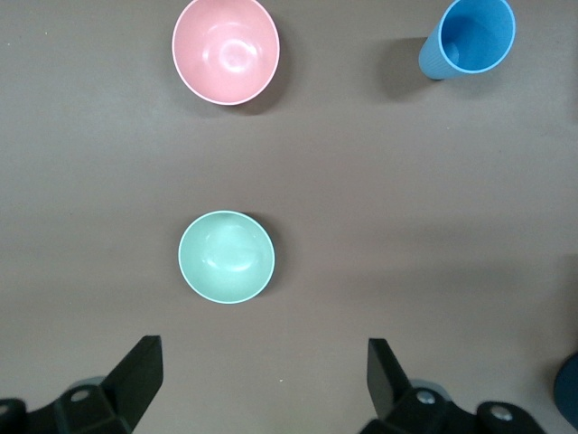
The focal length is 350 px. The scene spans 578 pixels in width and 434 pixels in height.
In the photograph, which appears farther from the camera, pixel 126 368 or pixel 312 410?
pixel 312 410

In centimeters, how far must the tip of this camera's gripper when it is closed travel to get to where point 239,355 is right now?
44.8

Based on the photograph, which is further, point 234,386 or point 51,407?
point 234,386

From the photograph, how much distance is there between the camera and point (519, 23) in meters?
0.469

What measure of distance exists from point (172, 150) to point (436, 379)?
0.555 metres

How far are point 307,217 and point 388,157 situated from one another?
0.147 meters

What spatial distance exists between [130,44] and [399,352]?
616mm

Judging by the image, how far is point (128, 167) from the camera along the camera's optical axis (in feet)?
1.708

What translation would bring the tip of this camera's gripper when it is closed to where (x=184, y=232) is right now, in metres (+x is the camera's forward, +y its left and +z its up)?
(0.324, 0.138, 0.040)

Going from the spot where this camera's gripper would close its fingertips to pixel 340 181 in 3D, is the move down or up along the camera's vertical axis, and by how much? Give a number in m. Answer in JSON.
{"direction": "up", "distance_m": 0.114}

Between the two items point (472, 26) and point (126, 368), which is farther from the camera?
point (472, 26)

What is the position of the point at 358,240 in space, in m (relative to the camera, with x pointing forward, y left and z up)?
(0.531, -0.101, -0.033)

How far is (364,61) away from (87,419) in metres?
0.500

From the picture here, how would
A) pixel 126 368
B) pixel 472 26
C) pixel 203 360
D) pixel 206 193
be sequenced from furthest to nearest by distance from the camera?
pixel 203 360, pixel 206 193, pixel 472 26, pixel 126 368

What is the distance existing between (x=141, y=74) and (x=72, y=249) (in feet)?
0.951

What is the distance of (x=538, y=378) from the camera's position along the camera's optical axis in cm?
56.5

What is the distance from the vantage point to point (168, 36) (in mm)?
485

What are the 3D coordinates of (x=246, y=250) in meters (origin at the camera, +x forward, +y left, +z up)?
(0.537, 0.069, -0.048)

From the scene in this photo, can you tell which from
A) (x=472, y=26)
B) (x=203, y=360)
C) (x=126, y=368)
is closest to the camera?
(x=126, y=368)

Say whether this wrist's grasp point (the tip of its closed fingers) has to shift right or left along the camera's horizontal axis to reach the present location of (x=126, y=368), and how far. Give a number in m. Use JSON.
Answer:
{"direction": "left", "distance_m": 0.047}

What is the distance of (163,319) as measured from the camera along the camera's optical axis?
56.6cm

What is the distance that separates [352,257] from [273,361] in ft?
0.715

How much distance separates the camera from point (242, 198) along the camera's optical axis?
525 millimetres

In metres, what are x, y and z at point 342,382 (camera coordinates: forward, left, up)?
(0.577, -0.085, -0.273)

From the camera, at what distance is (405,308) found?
549 mm

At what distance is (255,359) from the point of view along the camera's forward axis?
57.4 centimetres

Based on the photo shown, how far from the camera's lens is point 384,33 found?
47.6cm
